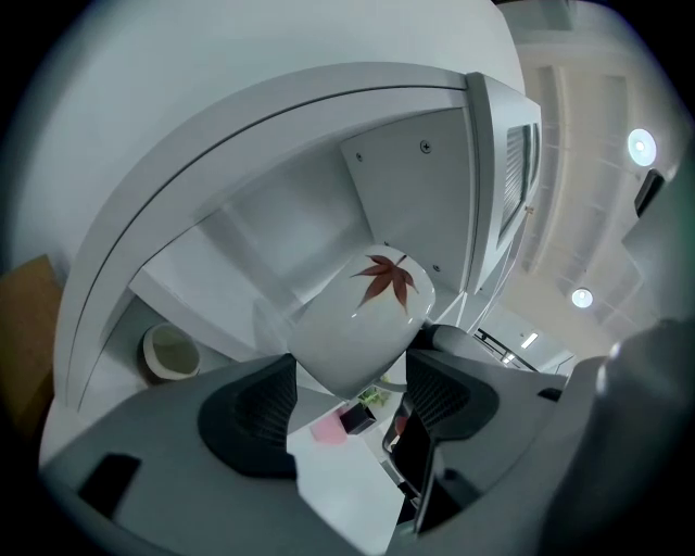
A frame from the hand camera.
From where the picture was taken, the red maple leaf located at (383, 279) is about 3.9 in away.
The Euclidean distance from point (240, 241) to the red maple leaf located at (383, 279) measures 10.6 in.
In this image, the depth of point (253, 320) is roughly 4.6 in.
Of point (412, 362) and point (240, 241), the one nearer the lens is point (412, 362).
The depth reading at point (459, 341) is 3.5 in.
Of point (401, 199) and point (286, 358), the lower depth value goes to point (286, 358).
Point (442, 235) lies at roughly 8.1 in from the camera.
